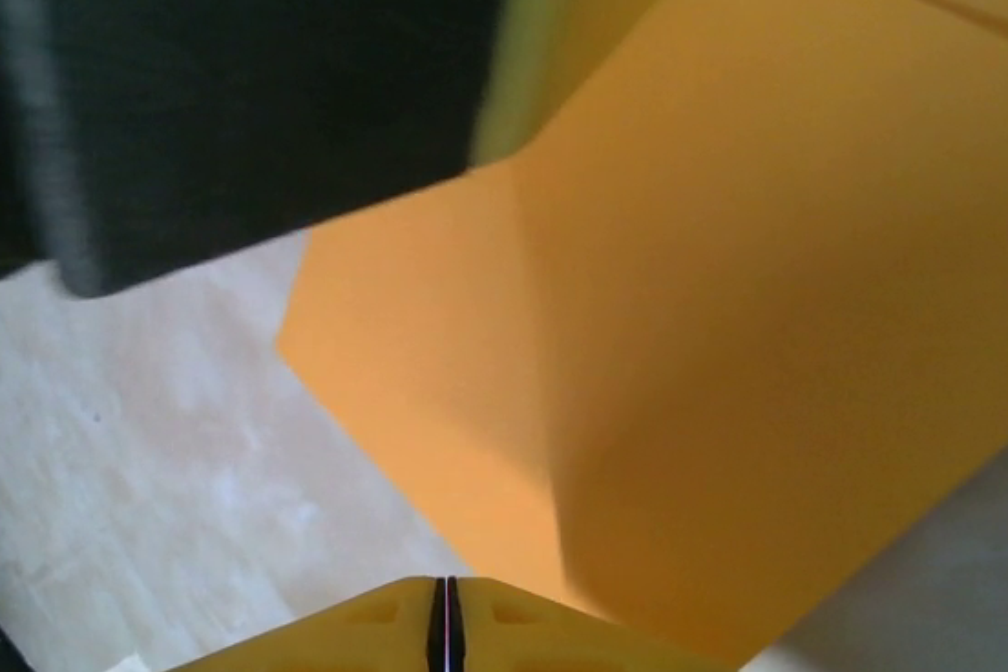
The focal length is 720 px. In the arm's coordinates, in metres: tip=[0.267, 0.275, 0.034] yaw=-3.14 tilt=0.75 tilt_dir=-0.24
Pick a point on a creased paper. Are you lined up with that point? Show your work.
Creased paper: at (682, 315)
Going straight down, the gripper lands at: (555, 535)
Error right in the picture ≈ 0.017 m
Error up in the picture ≈ 0.038 m
Picture right, in the arm's axes = (cos(yaw), sin(yaw)) = (cos(-3.14), sin(-3.14)) = (-1.000, -0.002)
Picture up, in the arm's axes = (-sin(yaw), cos(yaw)) = (0.002, -1.000)
Move = error right × picture right + error up × picture up = 0.017 × (-1.000, -0.002) + 0.038 × (0.002, -1.000) = (-0.017, -0.038) m
Target = tip + move = (0.267, 0.275) + (-0.017, -0.038) = (0.250, 0.237) m
Distance to move = √((-0.017)² + (-0.038)²) = 0.042 m
Lined up (within 0.02 m)? 0.042 ≥ 0.02, so no
